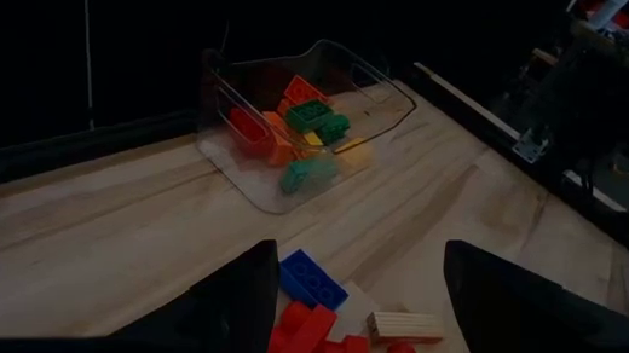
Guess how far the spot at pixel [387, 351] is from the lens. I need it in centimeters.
34.5 centimeters
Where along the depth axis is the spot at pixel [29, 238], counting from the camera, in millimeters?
312 millimeters
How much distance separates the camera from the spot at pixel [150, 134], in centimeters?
43.4 centimeters
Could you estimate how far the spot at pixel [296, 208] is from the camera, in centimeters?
45.3 centimeters
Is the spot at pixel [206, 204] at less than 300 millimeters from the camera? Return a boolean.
false
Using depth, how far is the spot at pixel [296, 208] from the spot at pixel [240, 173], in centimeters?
7.7 centimeters
